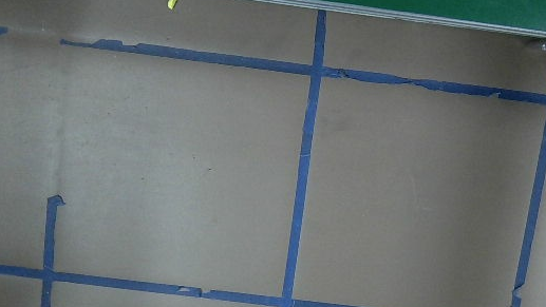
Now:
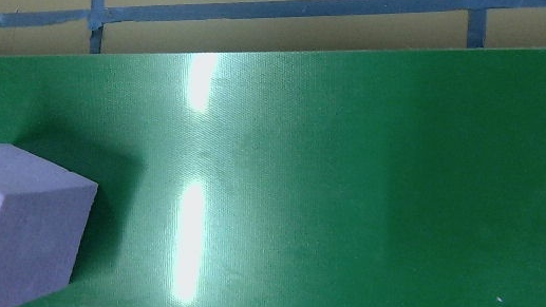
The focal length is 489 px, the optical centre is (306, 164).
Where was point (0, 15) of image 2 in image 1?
out of view
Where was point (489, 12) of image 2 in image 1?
out of view
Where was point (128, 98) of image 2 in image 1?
out of view
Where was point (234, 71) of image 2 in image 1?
out of view
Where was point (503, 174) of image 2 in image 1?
out of view
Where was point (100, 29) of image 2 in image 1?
out of view
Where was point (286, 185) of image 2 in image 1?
out of view
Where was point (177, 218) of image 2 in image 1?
out of view
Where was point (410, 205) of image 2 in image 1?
out of view
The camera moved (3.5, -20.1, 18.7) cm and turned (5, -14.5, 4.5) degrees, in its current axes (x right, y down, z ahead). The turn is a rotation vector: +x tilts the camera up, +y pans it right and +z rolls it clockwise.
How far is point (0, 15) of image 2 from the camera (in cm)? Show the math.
Same point in image 1: out of view, so can't triangulate
Depth ≈ 34.9 cm
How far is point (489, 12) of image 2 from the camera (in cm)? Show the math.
Same point in image 1: out of view, so can't triangulate
Depth ≈ 27.3 cm
